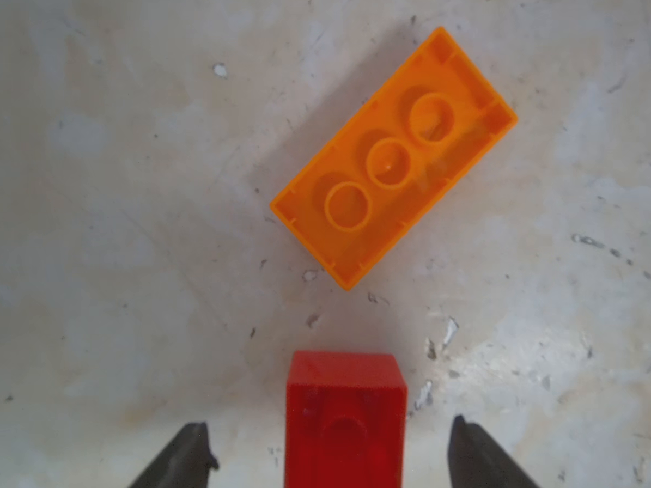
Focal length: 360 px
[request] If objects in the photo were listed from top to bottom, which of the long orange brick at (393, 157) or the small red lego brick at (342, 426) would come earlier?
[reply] The long orange brick
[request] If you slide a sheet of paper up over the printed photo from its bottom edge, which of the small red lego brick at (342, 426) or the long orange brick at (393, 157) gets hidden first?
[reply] The small red lego brick
